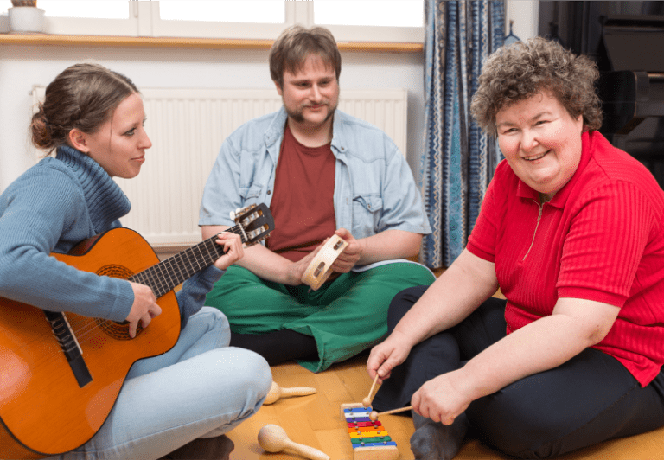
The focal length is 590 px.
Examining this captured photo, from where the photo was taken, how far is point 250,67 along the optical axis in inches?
112

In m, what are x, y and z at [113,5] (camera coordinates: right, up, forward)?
(-1.01, 1.04, 2.72)

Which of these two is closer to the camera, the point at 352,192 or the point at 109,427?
the point at 109,427

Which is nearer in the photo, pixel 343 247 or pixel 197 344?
pixel 197 344

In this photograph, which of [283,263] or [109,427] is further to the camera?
[283,263]

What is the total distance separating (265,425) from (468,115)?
2.15 m

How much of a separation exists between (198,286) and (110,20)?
73.9 inches

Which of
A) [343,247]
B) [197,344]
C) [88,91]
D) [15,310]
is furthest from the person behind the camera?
[343,247]

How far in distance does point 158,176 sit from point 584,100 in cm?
208

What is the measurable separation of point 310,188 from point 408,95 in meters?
1.29

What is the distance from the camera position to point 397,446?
1263 mm

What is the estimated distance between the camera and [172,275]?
4.16ft

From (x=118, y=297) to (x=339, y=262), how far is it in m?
0.88

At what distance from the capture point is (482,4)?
2.88 meters

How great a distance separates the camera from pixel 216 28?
9.20 feet

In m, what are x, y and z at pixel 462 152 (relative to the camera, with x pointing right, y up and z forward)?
(0.67, 0.39, 2.98)

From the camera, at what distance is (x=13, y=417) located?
904 mm

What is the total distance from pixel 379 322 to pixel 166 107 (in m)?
1.51

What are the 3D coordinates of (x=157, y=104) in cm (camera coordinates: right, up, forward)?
(-79, 57, 268)

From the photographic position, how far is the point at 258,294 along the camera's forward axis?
182 cm

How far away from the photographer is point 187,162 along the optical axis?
2773mm

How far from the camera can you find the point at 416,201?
6.72ft

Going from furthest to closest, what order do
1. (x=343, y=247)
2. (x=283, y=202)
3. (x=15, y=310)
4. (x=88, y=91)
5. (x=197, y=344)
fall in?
(x=283, y=202), (x=343, y=247), (x=197, y=344), (x=88, y=91), (x=15, y=310)
